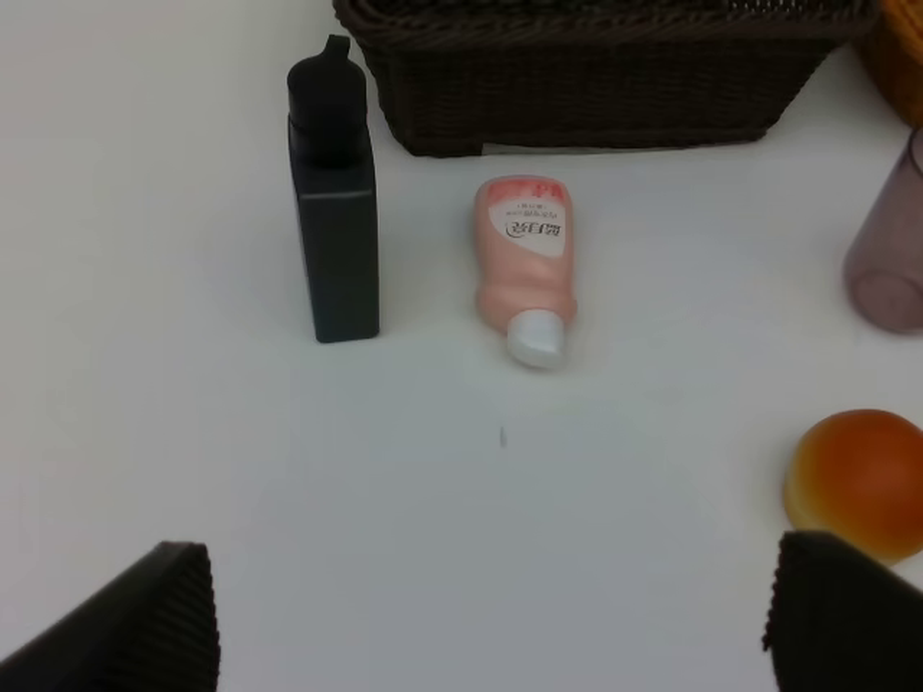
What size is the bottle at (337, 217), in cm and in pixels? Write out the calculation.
True span: about 14.0 cm
Opposite edges: (321, 53), (350, 339)
Span in the image = sqrt((350 - 321)^2 + (339 - 53)^2) = 287 px
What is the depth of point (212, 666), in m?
0.121
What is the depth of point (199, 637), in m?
0.116
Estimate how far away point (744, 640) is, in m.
0.374
